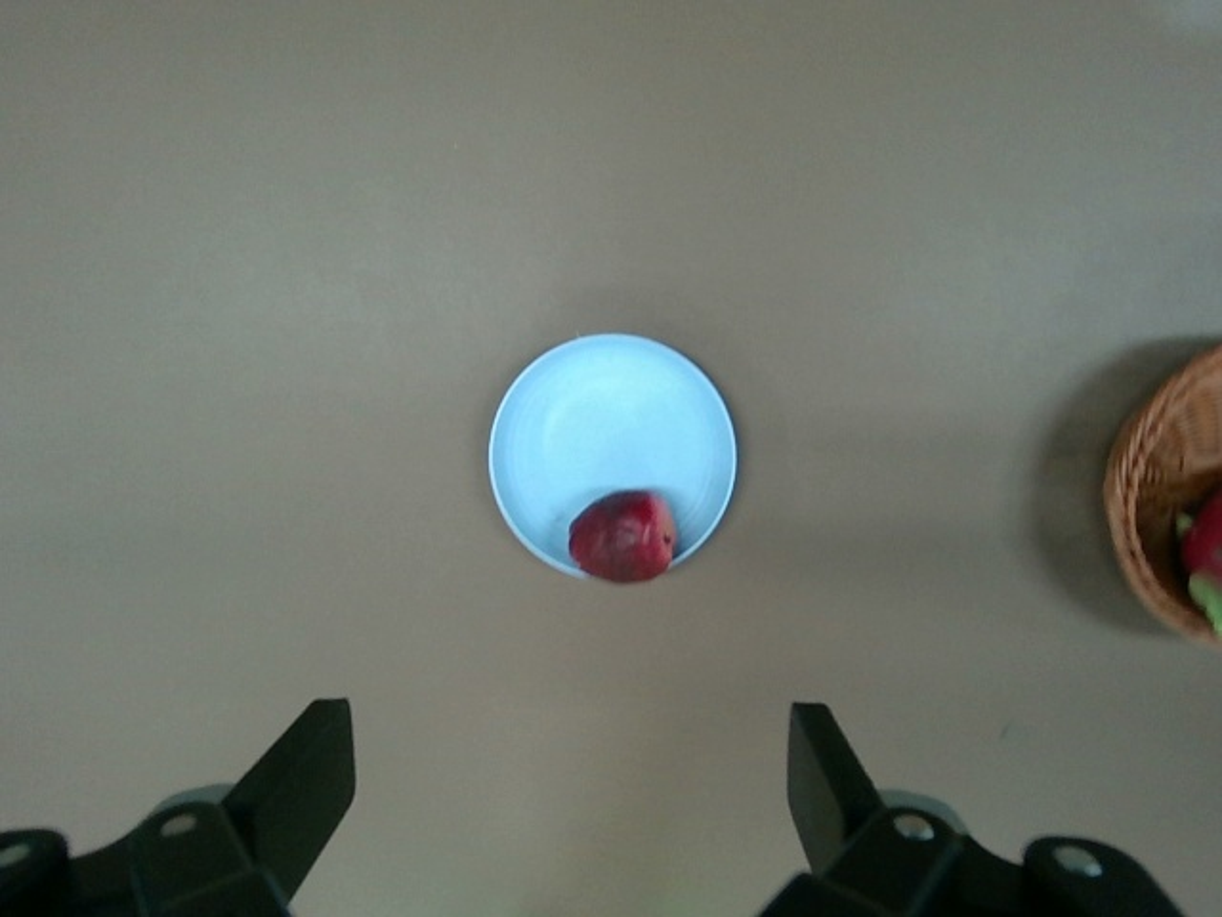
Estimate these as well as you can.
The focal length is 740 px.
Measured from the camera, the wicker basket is 58 centimeters away.
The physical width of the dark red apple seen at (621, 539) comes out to 8 centimeters.
